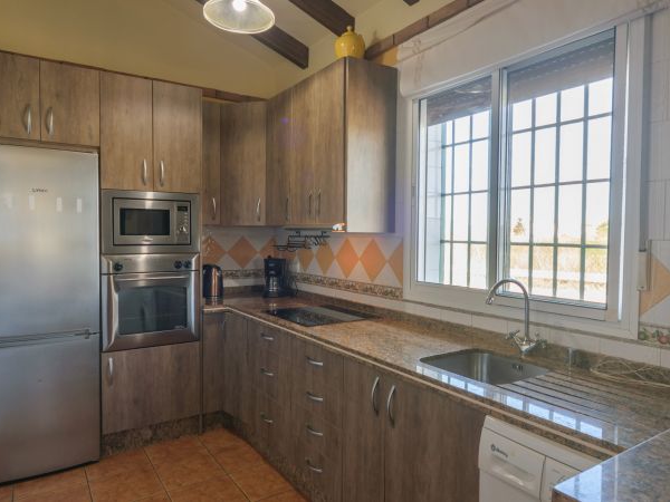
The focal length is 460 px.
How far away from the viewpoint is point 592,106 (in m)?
1.83

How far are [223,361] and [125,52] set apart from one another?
231 centimetres

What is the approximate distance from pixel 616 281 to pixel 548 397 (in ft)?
1.85

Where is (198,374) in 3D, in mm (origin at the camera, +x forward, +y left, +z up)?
(3128, 926, -835)

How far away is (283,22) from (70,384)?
279 centimetres

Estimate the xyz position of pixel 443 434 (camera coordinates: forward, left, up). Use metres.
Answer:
(1.53, -0.36, -0.61)

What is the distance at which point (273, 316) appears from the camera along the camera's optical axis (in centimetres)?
270

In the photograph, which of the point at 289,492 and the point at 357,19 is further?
the point at 357,19

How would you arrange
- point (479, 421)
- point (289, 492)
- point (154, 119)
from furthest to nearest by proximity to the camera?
point (154, 119) > point (289, 492) > point (479, 421)

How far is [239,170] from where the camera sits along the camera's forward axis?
3.41 m

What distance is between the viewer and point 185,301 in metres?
3.07

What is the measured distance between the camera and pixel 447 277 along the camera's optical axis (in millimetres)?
2524

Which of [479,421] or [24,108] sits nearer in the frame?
[479,421]

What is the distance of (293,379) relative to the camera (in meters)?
2.42

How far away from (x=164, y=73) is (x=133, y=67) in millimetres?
223

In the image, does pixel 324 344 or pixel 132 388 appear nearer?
pixel 324 344

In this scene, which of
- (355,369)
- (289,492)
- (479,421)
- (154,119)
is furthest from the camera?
(154,119)

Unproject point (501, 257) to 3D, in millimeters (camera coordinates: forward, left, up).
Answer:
(2180, -790, -29)

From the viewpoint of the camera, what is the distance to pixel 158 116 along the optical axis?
2970mm

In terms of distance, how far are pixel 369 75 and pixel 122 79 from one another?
1.52m

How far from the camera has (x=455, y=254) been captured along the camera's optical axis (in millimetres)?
2487

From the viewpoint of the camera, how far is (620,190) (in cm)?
167

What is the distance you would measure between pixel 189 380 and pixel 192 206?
1.17m
